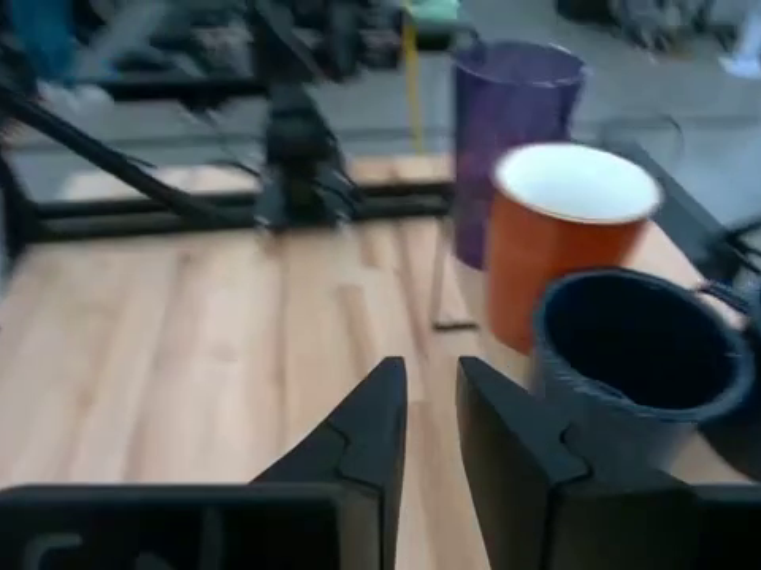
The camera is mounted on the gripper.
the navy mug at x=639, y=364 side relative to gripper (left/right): right
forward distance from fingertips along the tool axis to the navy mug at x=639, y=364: 17.4 centimeters
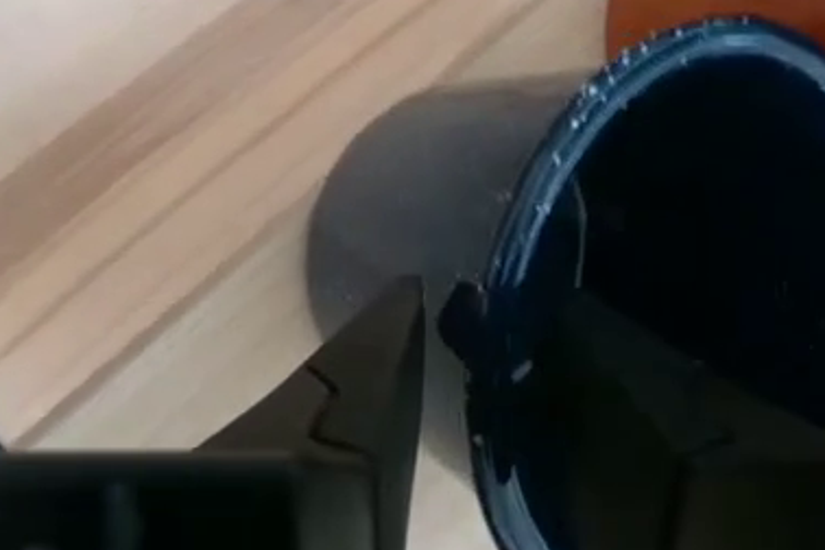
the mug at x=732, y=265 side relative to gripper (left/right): right
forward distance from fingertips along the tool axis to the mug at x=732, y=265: 4.0 centimeters
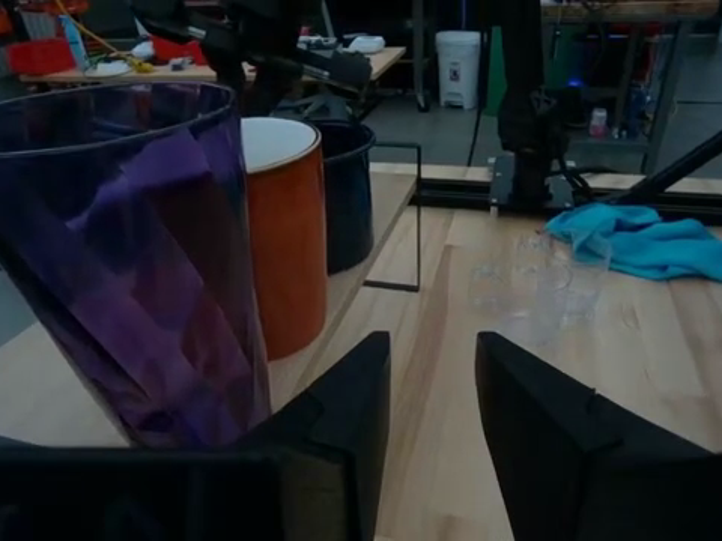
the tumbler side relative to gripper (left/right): left
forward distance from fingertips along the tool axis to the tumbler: 5.0 centimeters
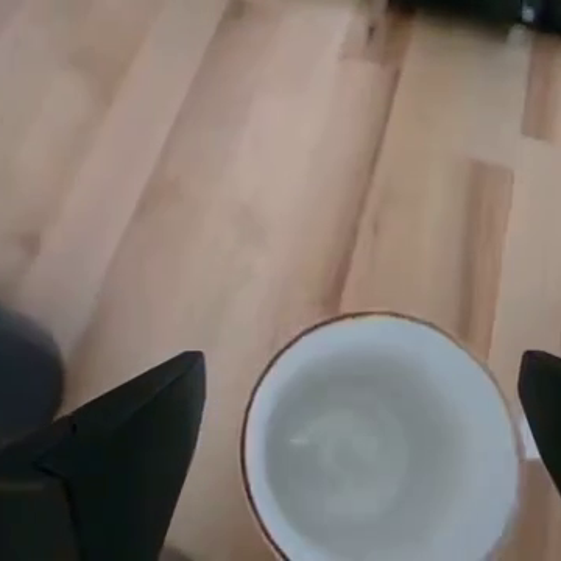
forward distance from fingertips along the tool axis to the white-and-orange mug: 4.1 centimeters
